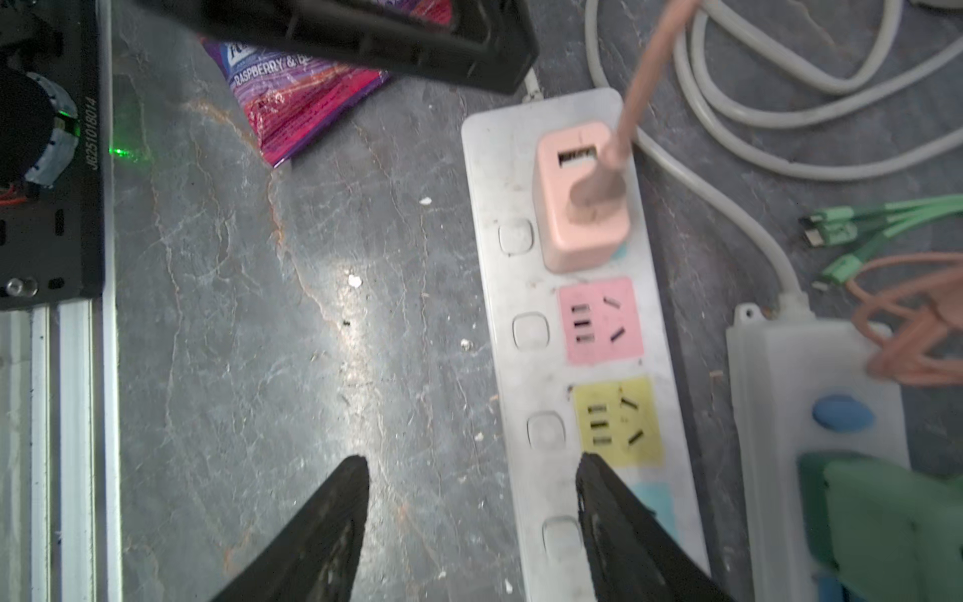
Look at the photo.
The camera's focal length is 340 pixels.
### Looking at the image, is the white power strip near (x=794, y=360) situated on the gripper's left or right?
Right.

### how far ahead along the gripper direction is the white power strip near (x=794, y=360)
Something like 57 mm.

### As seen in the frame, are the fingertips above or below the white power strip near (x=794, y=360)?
The fingertips appear below the white power strip near (x=794, y=360) in the frame.

